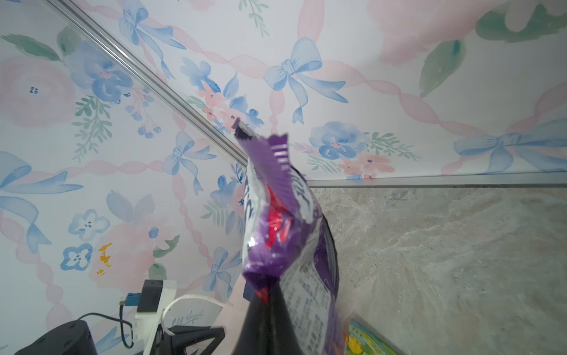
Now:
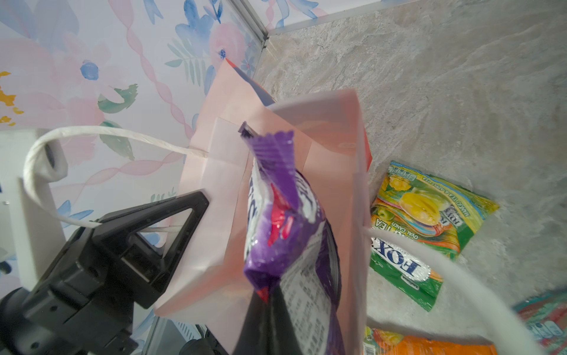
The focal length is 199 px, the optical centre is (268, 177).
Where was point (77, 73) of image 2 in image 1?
[146, 236]
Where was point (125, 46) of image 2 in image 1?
[177, 212]
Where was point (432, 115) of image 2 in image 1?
[380, 281]
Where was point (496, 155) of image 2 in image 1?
[425, 330]
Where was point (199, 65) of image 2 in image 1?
[224, 213]
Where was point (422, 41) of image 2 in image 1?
[370, 218]
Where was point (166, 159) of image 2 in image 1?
[190, 287]
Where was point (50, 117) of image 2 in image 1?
[123, 266]
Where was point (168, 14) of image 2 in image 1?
[207, 187]
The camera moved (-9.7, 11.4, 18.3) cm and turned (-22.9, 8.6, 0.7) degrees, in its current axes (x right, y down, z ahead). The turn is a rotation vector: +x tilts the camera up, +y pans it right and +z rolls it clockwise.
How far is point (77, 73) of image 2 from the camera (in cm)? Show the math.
Same point in image 1: (146, 236)
Lens distortion: small, but non-square pixels can throw off triangulation
Depth ≈ 36.3 cm
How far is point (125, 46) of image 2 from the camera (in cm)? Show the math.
Same point in image 1: (177, 212)
Lens distortion: small, but non-square pixels can throw off triangulation
Depth ≈ 41.1 cm
